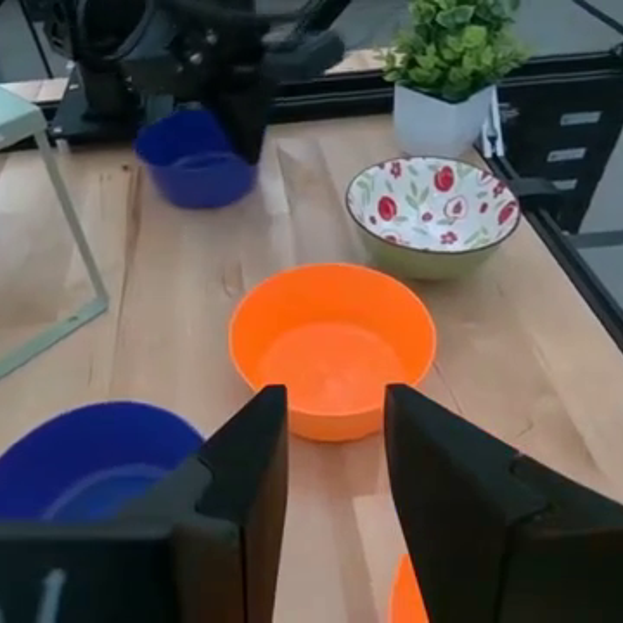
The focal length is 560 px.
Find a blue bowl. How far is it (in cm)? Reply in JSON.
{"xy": [201, 173], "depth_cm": 47.4}
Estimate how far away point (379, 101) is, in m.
0.598
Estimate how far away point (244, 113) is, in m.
0.411
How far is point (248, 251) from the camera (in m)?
0.451
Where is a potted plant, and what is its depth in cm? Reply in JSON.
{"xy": [454, 51], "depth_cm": 44.0}
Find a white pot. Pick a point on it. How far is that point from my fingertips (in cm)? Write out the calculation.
Where the fingertips would meet: pixel (340, 414), depth ≈ 11.0 cm
White pot: pixel (440, 127), depth ≈ 49.6 cm
Forward = object depth - fingertip depth = 49.6 - 11.0 = 38.6 cm
Right of the fingertips ≈ 12.5 cm
Down from the fingertips ≈ -18.7 cm
Total distance = √(forward² + right² + down²) = √(38.6² + 12.5² + (-18.7)²) = 44.7 cm
